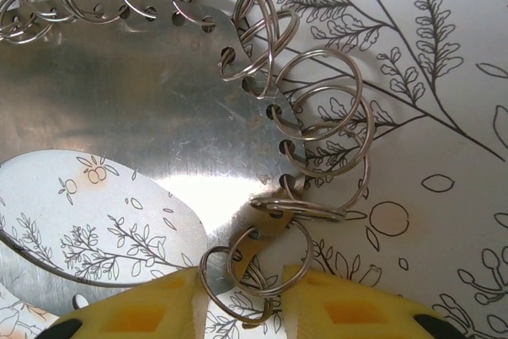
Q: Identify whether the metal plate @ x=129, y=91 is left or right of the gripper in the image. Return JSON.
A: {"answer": "left"}
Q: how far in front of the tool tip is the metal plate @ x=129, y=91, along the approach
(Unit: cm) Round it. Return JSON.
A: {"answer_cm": 3}
